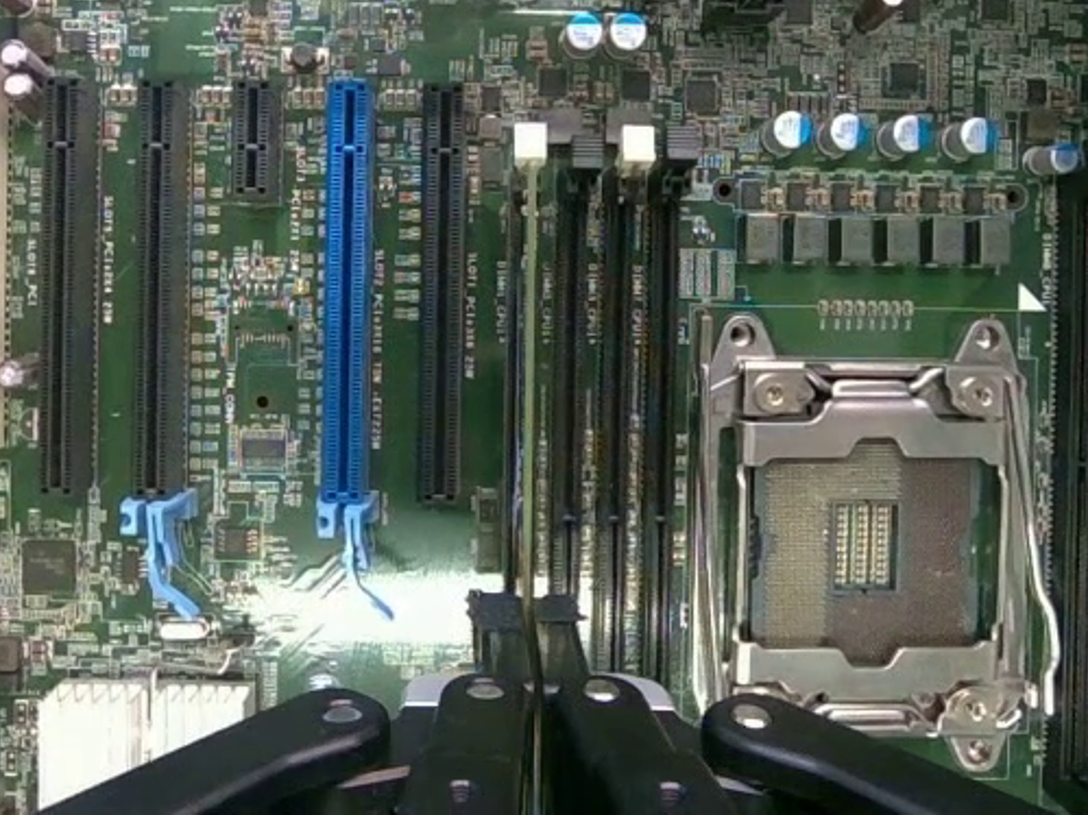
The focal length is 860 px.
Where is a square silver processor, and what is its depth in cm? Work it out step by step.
Location: (868, 580)
Opposite edges: (693, 539), (1038, 547)
Apparent size = sqrt((1038 - 693)^2 + (547 - 539)^2) = 345 px
Real size ≈ 7.7 cm
Distance = focal length * real size / apparent size = 860 * 7.7 / 345 = 19.2 cm
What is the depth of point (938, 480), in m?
0.19
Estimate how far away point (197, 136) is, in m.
0.19
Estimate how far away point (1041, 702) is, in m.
0.19
